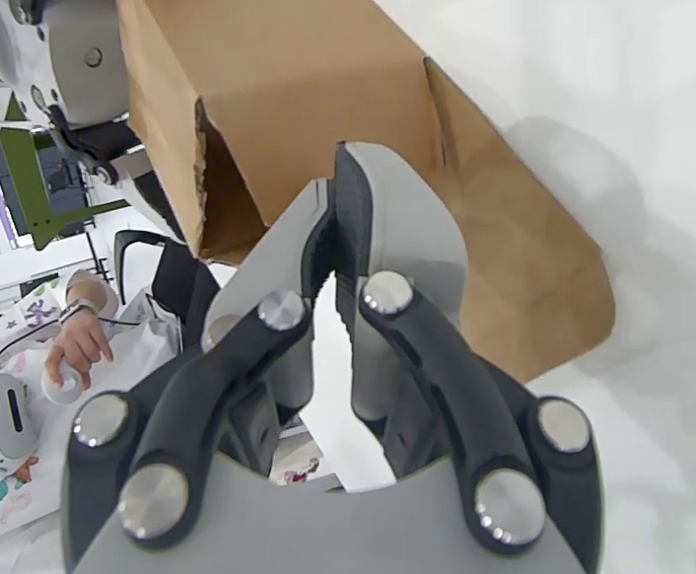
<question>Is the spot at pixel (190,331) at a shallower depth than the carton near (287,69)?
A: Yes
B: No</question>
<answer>B</answer>
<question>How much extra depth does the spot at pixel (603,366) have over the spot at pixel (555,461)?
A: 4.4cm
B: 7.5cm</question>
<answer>B</answer>
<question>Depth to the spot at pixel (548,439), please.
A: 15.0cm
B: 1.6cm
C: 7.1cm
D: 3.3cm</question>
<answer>C</answer>
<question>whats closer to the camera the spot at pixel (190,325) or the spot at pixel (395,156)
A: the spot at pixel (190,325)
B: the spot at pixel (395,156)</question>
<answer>B</answer>
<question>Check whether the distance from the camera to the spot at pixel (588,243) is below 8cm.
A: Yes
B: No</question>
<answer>B</answer>
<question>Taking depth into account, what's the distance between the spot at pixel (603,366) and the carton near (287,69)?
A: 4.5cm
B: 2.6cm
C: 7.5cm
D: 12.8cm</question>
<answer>D</answer>
